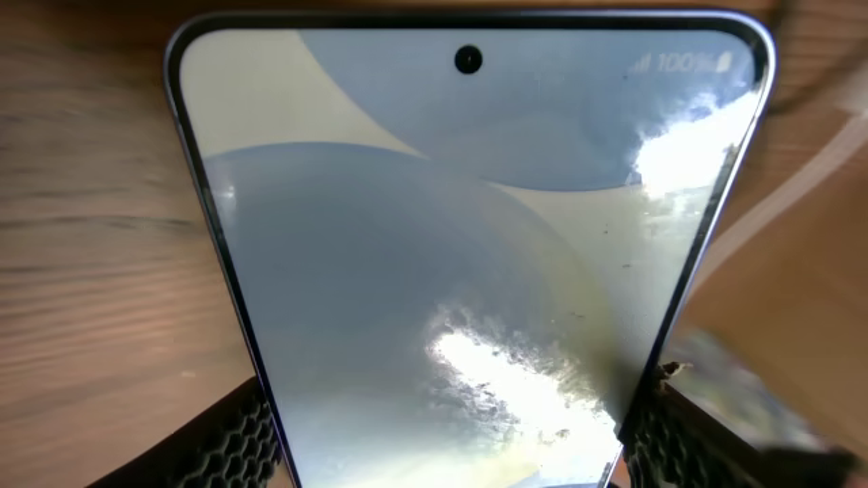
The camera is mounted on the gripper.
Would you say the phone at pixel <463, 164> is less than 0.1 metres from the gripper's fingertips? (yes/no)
yes

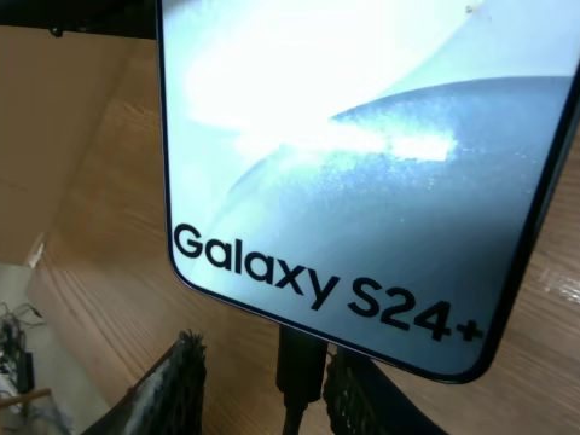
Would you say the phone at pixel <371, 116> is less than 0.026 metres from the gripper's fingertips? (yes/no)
no

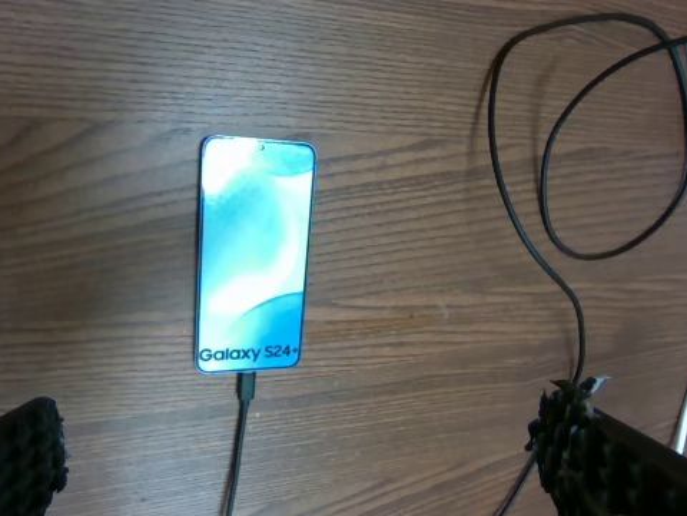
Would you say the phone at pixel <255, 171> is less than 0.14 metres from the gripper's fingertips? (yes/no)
no

